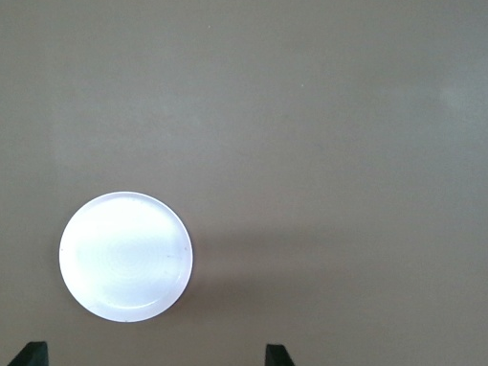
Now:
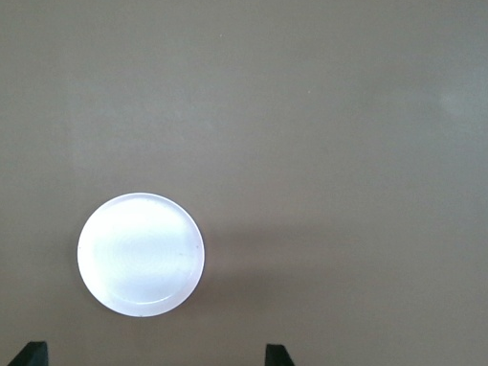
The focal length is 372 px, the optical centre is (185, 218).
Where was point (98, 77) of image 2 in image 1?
[80, 70]
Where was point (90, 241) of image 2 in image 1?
[73, 243]
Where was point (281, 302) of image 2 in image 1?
[274, 306]
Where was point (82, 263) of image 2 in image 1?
[64, 267]
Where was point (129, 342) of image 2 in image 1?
[115, 348]
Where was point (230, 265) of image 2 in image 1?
[220, 268]
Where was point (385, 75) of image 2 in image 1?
[382, 67]
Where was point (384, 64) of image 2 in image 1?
[381, 56]
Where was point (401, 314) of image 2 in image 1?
[401, 319]
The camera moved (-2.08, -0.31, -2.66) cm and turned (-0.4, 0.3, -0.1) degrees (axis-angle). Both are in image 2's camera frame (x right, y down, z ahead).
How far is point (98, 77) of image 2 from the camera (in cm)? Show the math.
In image 1: (80, 70)
Lens distortion: small
Without the rotation = (80, 70) rotated by (0.4, -0.3, 0.1) degrees = (78, 67)
Parallax in x = 78 − 98 = -20 px
Pixels from centre = 78 − 185 = -107 px
Depth = (focal length × move right − pixels from centre × move ahead) ÷ parallax = (372 × (-2.08) − (-107) × (-2.66)) ÷ (-20) = (-773.76 − 284.62) ÷ (-20) = -1058.38 ÷ (-20) = 52.9 cm
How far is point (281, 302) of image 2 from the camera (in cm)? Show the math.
In image 1: (274, 306)
Lens distortion: small
Without the rotation = (274, 306) rotated by (0.4, -0.3, 0.1) degrees = (272, 303)
Parallax in x = 272 − 281 = -9 px, too small to triangulate
Depth ≈ 57.4 cm
